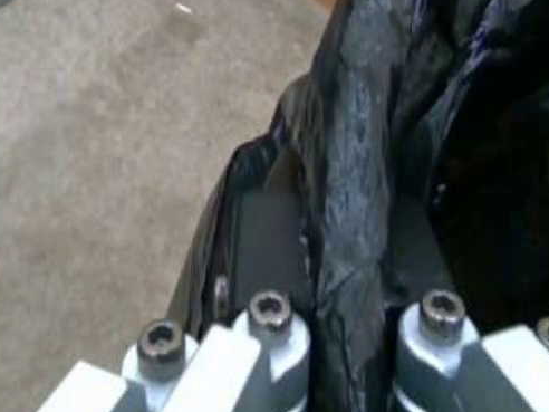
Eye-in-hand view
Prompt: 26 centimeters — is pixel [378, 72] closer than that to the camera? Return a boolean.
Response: true

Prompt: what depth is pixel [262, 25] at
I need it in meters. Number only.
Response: 0.761

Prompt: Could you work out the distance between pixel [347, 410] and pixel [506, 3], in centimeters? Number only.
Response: 9.7

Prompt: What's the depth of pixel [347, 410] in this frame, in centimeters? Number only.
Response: 9.4

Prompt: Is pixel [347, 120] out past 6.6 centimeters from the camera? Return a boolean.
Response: true

